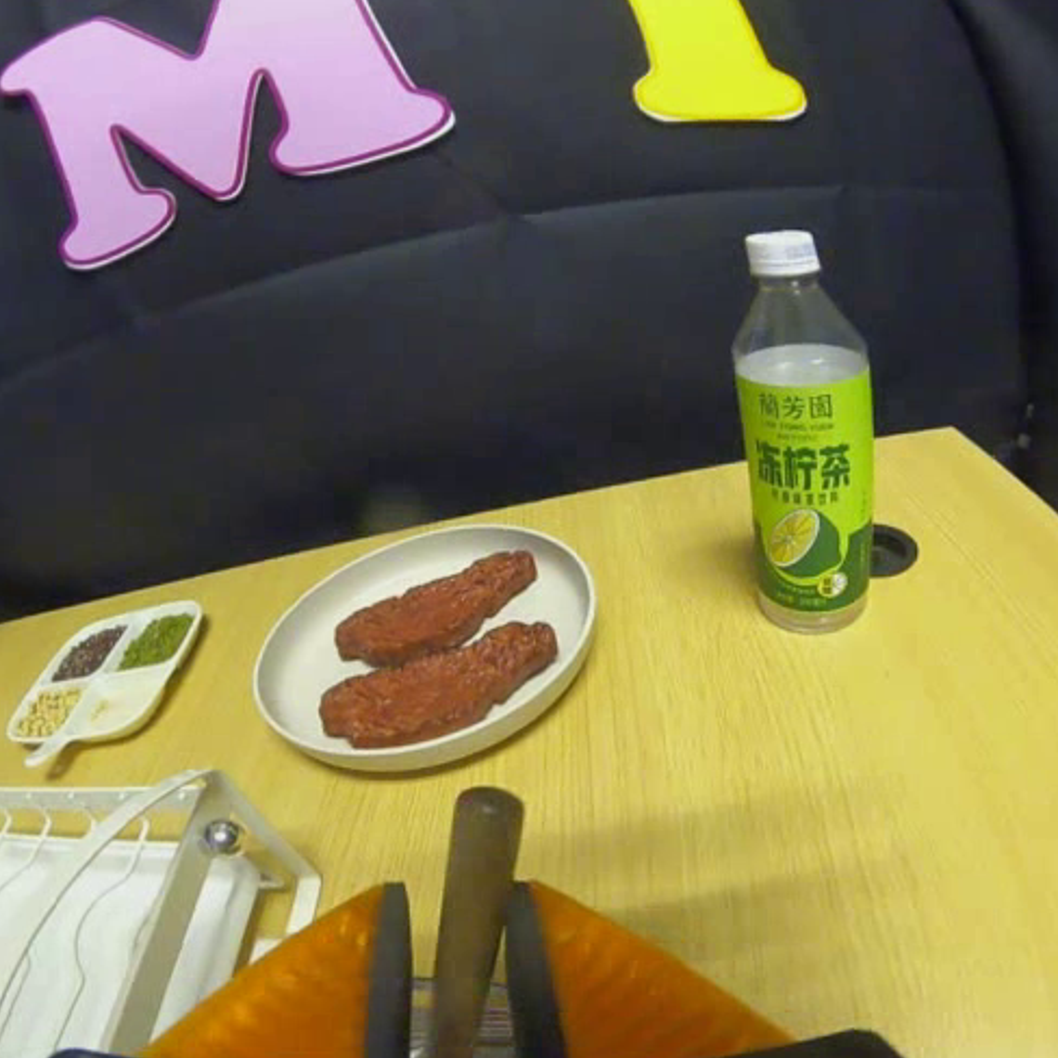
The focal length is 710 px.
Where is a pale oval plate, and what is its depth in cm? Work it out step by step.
Pixel: (298, 668)
Edge pixels: (262, 717), (593, 585)
Size in the image = √((593 - 262)² + (717 - 585)²) = 356 px
True size ≈ 20.4 cm
Depth = focal length × true size / size in the image = 710 × 20.4 / 356 = 40.7 cm
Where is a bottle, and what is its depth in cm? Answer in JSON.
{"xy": [798, 347], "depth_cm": 25.6}
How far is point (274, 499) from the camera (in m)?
0.641
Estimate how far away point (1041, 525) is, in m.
0.306
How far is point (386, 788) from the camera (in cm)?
33.8
